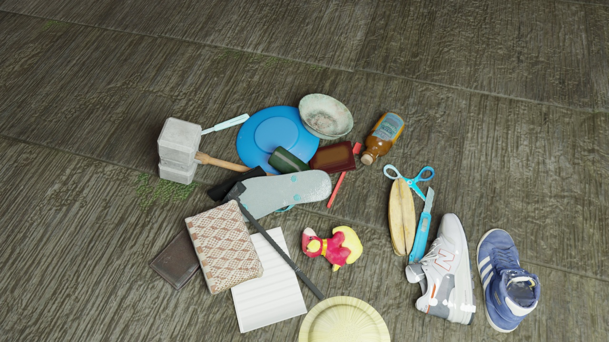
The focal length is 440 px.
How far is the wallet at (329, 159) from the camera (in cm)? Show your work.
Edge pixels: (308, 162), (354, 155)
Actual span across the line of sight: about 11.8 cm
Span in pixels = sqrt((354 - 308)^2 + (162 - 155)^2) = 47 px
Distance from the camera = focal length * actual span / span in pixels = 440 * 11.8 / 47 = 110.5 cm
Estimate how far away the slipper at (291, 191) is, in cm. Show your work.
Edge pixels: (240, 202), (329, 176)
Actual span across the line of sight: about 21.8 cm
Span in pixels = sqrt((329 - 240)^2 + (202 - 176)^2) = 93 px
Distance from the camera = focal length * actual span / span in pixels = 440 * 21.8 / 93 = 103.1 cm
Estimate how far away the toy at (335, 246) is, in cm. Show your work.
Edge pixels: (301, 248), (362, 248)
Actual span across the line of sight: about 13.5 cm
Span in pixels = 362 - 301 = 61 px
Distance from the camera = focal length * actual span / span in pixels = 440 * 13.5 / 61 = 97.4 cm
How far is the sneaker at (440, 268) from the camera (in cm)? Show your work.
Edge pixels: (448, 212), (463, 324)
Actual span across the line of sight: about 23.8 cm
Span in pixels = sqrt((463 - 448)^2 + (324 - 212)^2) = 113 px
Distance from the camera = focal length * actual span / span in pixels = 440 * 23.8 / 113 = 92.7 cm
